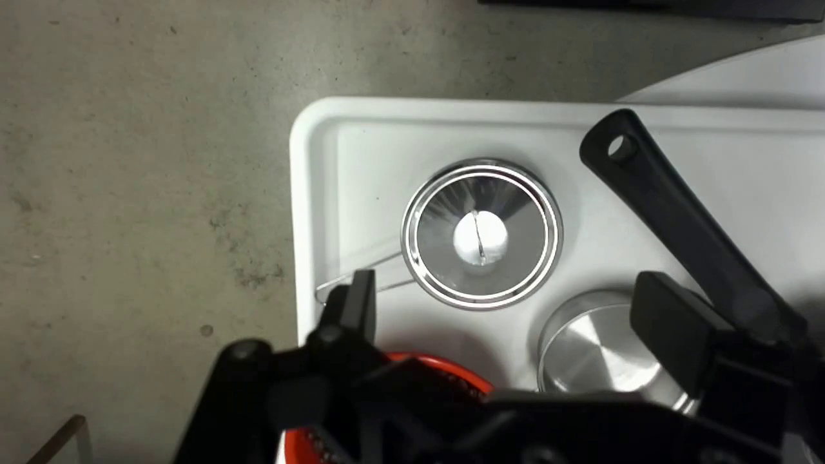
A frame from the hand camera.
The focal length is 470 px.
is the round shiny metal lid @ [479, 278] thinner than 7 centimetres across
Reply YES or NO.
NO
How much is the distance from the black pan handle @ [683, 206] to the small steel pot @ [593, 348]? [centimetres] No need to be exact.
13 centimetres
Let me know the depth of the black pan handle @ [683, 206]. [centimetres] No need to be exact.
23 centimetres
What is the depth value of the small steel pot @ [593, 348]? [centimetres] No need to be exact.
32 centimetres
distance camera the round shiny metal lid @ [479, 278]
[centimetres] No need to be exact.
30 centimetres
